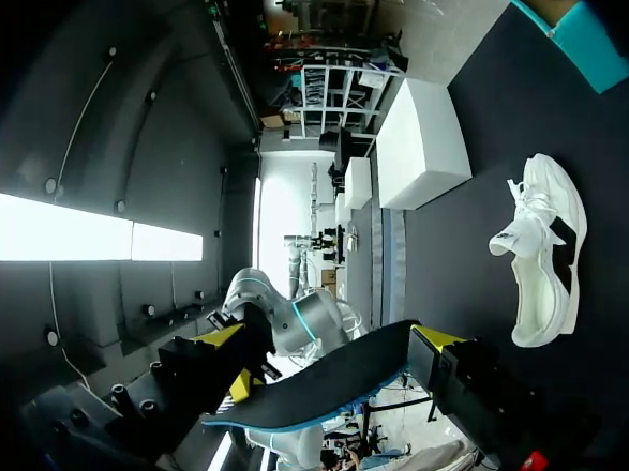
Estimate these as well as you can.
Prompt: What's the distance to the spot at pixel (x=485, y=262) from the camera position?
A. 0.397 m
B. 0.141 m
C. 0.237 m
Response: A. 0.397 m

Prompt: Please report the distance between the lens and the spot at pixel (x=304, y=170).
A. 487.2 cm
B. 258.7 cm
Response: A. 487.2 cm

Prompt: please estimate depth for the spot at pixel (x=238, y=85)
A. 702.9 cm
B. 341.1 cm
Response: B. 341.1 cm

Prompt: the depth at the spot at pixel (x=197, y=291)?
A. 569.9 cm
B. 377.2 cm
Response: B. 377.2 cm

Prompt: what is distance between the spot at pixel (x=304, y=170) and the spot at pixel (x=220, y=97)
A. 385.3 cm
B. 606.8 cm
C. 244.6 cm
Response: C. 244.6 cm

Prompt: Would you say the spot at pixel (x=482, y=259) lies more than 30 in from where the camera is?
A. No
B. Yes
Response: A. No

